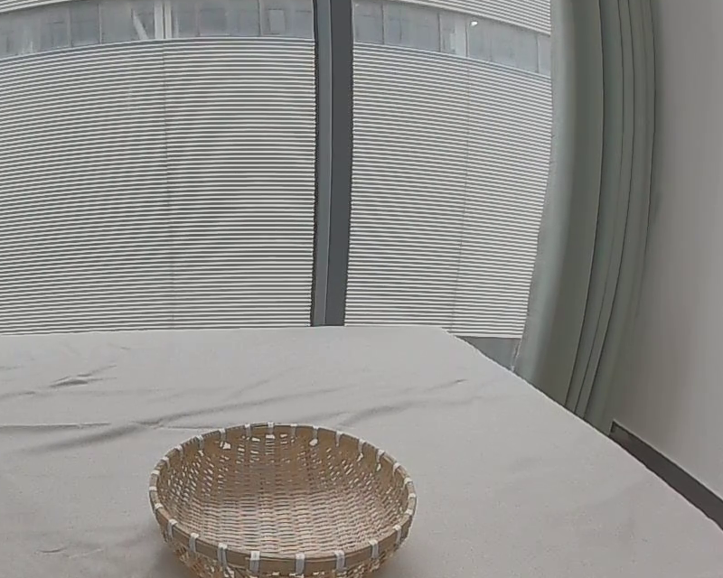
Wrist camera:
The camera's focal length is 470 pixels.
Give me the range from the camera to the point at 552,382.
Roughly 1.63 m
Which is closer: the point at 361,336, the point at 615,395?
The point at 361,336
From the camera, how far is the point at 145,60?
Roughly 1.31 m
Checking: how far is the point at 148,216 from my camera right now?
Roughly 1.37 m
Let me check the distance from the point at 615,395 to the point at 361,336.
Roughly 0.98 m
